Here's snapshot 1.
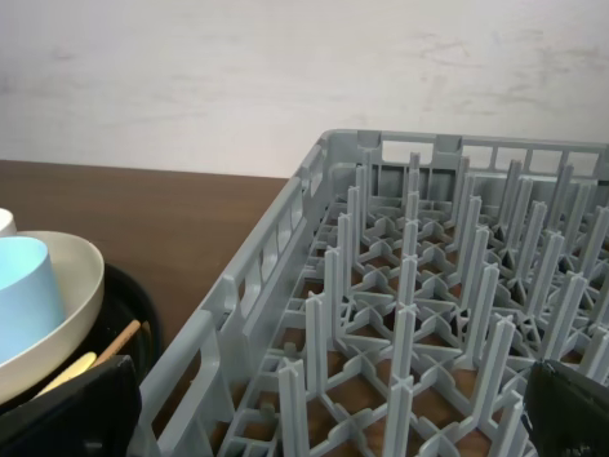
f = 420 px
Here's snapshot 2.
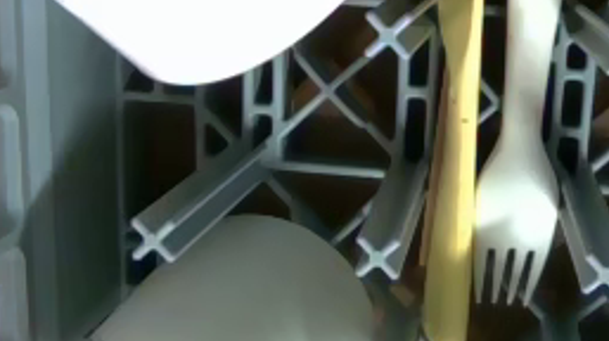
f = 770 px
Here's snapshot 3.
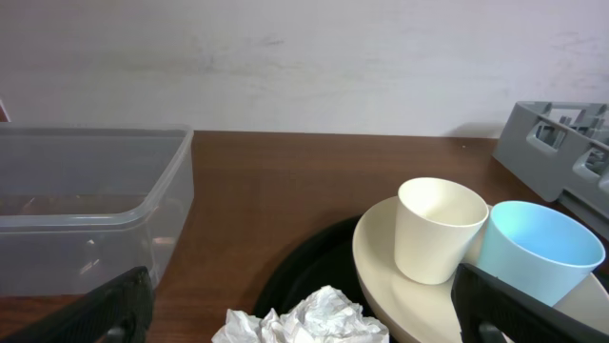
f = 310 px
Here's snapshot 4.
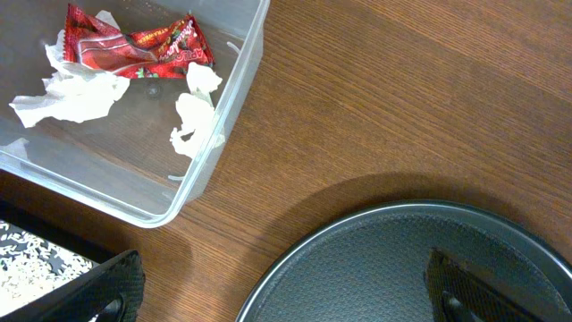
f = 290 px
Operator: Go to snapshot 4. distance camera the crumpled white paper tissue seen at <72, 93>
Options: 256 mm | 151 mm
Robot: 256 mm
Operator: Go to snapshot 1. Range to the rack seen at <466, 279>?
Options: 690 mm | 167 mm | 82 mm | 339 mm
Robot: 339 mm
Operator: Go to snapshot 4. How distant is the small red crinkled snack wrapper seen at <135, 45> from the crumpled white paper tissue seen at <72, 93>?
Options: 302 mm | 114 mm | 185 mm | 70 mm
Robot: 70 mm
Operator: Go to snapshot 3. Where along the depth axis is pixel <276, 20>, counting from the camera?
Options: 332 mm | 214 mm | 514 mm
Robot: 514 mm
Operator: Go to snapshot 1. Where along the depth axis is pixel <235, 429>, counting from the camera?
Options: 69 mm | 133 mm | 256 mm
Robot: 256 mm
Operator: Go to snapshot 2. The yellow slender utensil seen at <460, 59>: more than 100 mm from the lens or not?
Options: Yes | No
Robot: Yes
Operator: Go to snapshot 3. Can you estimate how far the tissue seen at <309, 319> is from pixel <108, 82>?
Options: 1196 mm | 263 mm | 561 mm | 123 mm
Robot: 561 mm
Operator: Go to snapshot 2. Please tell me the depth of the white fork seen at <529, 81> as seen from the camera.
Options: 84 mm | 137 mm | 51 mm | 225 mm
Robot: 225 mm
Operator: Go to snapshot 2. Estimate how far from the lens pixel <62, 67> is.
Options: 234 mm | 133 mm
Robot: 234 mm
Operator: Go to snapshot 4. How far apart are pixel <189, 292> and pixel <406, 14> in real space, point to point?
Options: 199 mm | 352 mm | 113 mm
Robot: 352 mm
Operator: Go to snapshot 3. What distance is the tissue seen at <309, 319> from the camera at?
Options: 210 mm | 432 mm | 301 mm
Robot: 210 mm
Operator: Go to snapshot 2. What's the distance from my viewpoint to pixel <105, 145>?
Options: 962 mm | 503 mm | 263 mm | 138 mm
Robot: 263 mm
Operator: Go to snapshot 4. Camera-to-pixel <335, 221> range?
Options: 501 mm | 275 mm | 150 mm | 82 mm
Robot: 275 mm
